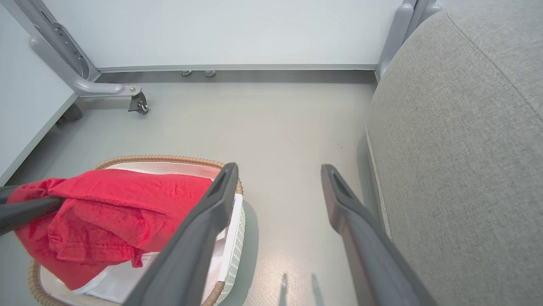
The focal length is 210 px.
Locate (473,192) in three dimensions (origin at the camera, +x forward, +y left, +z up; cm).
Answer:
(16.7, -16.8, -3.4)

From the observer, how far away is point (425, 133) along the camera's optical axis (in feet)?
0.752

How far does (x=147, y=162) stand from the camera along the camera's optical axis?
1.237 ft

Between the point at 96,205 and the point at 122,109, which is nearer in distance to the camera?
the point at 96,205

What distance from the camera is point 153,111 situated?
0.672m

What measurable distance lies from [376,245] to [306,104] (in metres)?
0.605

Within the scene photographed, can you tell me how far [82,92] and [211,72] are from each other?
40.3 centimetres

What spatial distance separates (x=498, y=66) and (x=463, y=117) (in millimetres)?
54

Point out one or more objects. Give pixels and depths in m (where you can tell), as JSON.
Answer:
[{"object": "seat", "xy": [457, 148], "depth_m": 0.188}, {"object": "clothing", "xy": [114, 199]}]

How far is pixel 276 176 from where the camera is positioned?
50.2 centimetres

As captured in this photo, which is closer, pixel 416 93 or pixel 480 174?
pixel 480 174

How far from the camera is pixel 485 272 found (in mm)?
147

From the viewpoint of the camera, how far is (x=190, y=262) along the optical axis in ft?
0.202

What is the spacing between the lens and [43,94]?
1.758 feet

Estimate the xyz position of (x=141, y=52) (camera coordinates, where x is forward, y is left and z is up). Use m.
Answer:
(0.644, 0.408, 0.310)

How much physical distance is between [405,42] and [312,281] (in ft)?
1.405

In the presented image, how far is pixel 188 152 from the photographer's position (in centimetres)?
56.2

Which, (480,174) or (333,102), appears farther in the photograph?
(333,102)
